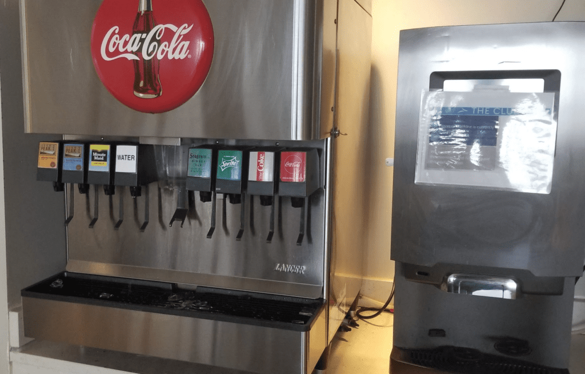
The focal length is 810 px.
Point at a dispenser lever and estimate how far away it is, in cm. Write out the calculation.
Position in the image: (272, 220)
Endpoints: (269, 243), (275, 194)
Size in pixels = √((275 − 269)² + (243 − 194)²) = 49 px
Real size ≈ 12.5 cm
Depth = focal length × real size / size in pixels = 810 × 12.5 / 49 = 206.6 cm
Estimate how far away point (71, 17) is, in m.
2.057
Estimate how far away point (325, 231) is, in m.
2.043
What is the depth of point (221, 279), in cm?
216.6
